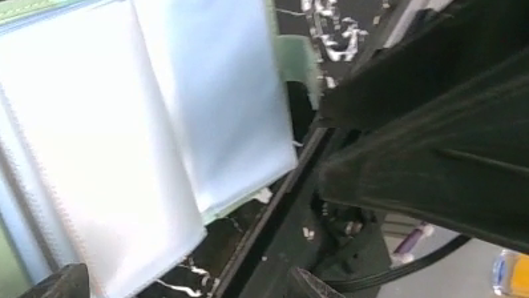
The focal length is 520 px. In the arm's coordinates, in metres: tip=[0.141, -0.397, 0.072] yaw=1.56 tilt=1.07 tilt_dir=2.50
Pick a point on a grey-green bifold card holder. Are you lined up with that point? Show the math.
Grey-green bifold card holder: at (88, 120)
Going straight down, the gripper lands at: (93, 261)
Error right in the picture: about -0.005 m
Error up in the picture: about 0.048 m
Picture right, in the arm's axes = (cos(yaw), sin(yaw)) = (cos(1.56), sin(1.56)) = (0.011, 1.000)
Picture up, in the arm's axes = (-sin(yaw), cos(yaw)) = (-1.000, 0.011)
Move = error right * picture right + error up * picture up = -0.005 * (0.011, 1.000) + 0.048 * (-1.000, 0.011) = (-0.048, -0.004) m
Goal = tip + move = (0.141, -0.397) + (-0.048, -0.004) = (0.093, -0.401) m
Distance to move = sqrt((-0.048)^2 + (-0.004)^2) = 0.048 m
Lined up (within 0.02 m)? 0.048 >= 0.02, so no
